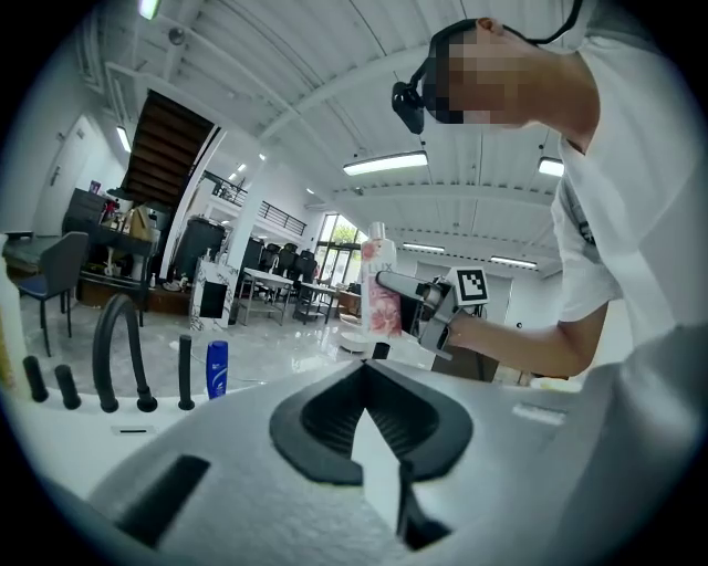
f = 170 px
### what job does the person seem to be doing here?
moving bottles with hand-held grippers

### Tell me the distance between the camera and the bottle at (381, 293). Tell me briefly.
That's 0.28m.

### Of the surface at (331, 333) and the surface at (346, 205), which lies nearer to the camera? Tell me briefly.
The surface at (331, 333) is nearer the lens.

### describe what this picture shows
a fisheye view of a big white room with tables and chairs, where a person in a white t-shirt and a headset uses a gripper device with a black and white marker on it to hold up a bottle.

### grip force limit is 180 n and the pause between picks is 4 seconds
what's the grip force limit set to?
the grip force limit is 180 n.

### Length of the straight line joining the surface at (346, 205) and the bottle at (381, 293)? Tell me briefly.
They're about 3.96m apart.

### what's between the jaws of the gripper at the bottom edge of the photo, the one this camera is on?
it doesn't seem to be holding any object.

